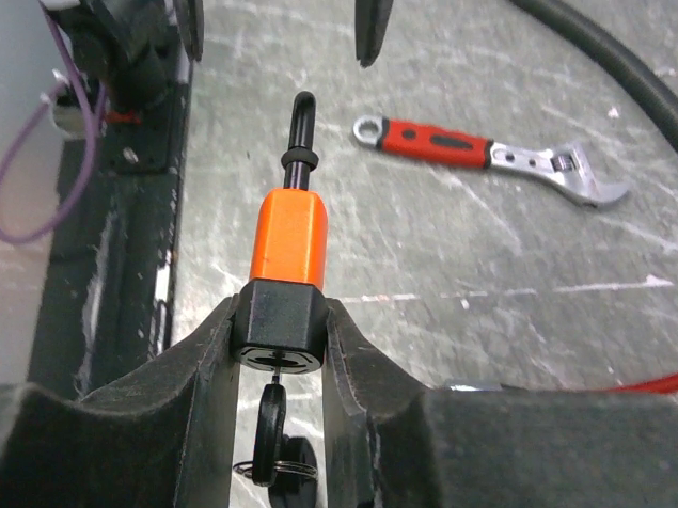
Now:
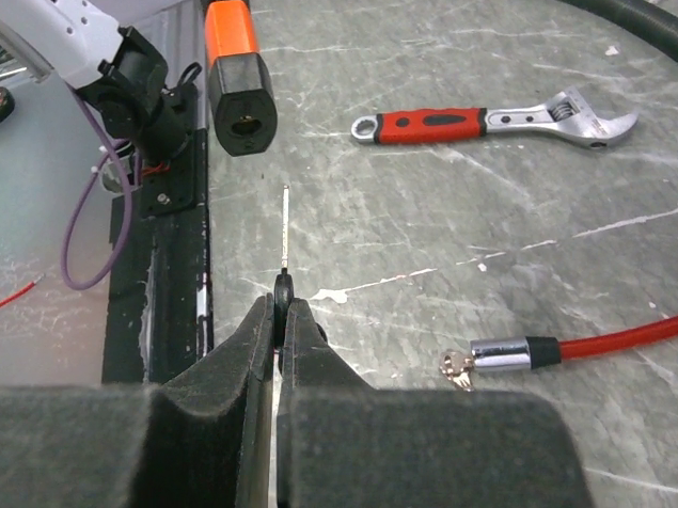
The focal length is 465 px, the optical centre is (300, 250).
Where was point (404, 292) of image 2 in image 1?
[384, 315]
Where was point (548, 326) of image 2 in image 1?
[517, 374]
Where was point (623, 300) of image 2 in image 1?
[586, 361]
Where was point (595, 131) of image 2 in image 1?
[590, 192]
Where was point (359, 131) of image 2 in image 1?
[361, 131]
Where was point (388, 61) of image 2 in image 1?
[400, 61]
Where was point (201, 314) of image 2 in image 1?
[160, 297]
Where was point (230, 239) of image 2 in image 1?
[203, 218]
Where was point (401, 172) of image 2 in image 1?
[399, 186]
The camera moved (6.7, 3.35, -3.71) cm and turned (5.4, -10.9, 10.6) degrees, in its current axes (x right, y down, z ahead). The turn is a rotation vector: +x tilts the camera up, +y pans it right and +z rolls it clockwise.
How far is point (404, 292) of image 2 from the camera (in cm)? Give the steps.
Match in image 1: (384, 315)
Lens distortion: small
Corrected for the turn = (384, 315) rotated by (-5.4, 10.9, -10.6) degrees = (498, 339)
Shift in x = 498 - 404 = 94 px
Pixels from centre = 498 - 300 = 198 px
Depth = (focal length · move right - pixels from centre · move ahead) / shift = (465 · 6.7 - 198 · (-3.71)) / 94 = (3115.5 - (-734.58)) / 94 = 3850.08 / 94 = 41.0 cm
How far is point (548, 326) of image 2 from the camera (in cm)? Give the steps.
Match in image 1: (517, 374)
Lens distortion: small
Corrected for the turn = (517, 374) rotated by (-5.4, 10.9, -10.6) degrees = (673, 383)
Shift in x = 673 - 548 = 125 px
Pixels from centre = 673 - 300 = 373 px
Depth = (focal length · move right - pixels from centre · move ahead) / shift = (465 · 6.7 - 373 · (-3.71)) / 125 = (3115.5 - (-1383.83)) / 125 = 4499.33 / 125 = 36.0 cm
